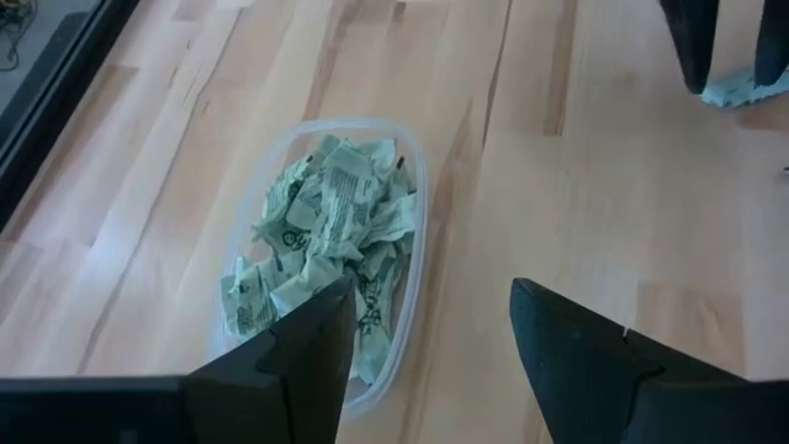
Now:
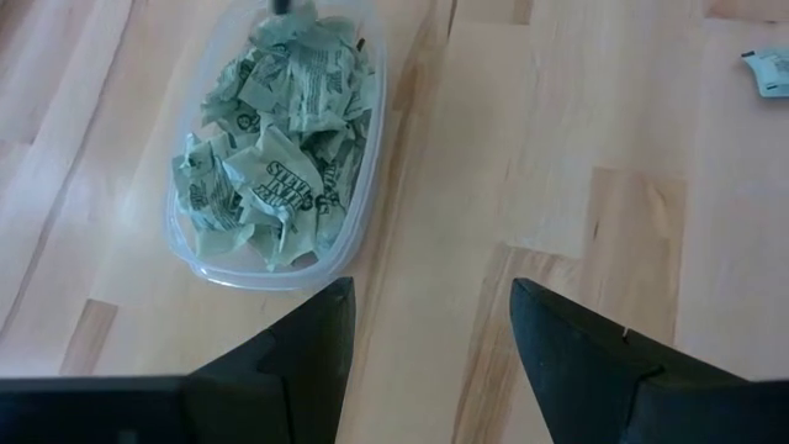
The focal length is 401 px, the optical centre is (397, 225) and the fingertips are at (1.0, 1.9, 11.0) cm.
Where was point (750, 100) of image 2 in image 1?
out of view
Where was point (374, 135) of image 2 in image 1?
[417, 254]
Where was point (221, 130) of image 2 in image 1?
[267, 246]
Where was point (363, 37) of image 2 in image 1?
[402, 155]
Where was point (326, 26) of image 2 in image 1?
[361, 151]
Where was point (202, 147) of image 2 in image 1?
[251, 272]
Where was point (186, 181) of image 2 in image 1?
[235, 304]
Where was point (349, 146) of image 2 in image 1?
[390, 262]
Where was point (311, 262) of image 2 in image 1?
[362, 389]
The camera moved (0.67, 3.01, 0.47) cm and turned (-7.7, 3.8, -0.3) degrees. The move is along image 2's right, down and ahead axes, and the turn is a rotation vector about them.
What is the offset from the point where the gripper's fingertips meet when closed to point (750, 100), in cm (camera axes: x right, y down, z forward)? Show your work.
In image 1: out of view, so can't triangulate
Depth ≈ 19.4 cm
Right of the camera ≈ 17.3 cm
Down from the camera ≈ -6.2 cm
From the fingertips = (right, down, depth) - fingertips = (17.3, -6.2, 19.4) - (1.0, 1.9, 11.0) = (16.3, -8.1, 8.4) cm
If I closed now, would that point be between the fingertips? no
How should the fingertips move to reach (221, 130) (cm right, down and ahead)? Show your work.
In image 1: (267, 246)
Lens distortion: small
Without the rotation = (267, 246) rotated by (7.7, -3.8, 0.3) degrees = (237, 191)
Shift in y = 191 - 130 = 61 px
Pixels from centre = 191 - 225 = -34 px
Depth = (focal length · move down - pixels from centre · move ahead) / shift = (401 · 3.01 - (-34) · 0.47) / 61 = (1207.01 - (-15.98)) / 61 = 1222.99 / 61 = 20.0 cm
Right of the camera = (x - centre x) · depth / focal length = (221 - 397) · 20.0 / 401 = -8.8 cm
Down from the camera = (y - centre y) · depth / focal length = (130 - 225) · 20.0 / 401 = -4.7 cm
From the fingertips = (right, down, depth) - fingertips = (-8.8, -4.7, 20.0) - (1.0, 1.9, 11.0) = (-9.8, -6.6, 9.0) cm
If I closed now, would that point be between the fingertips? no
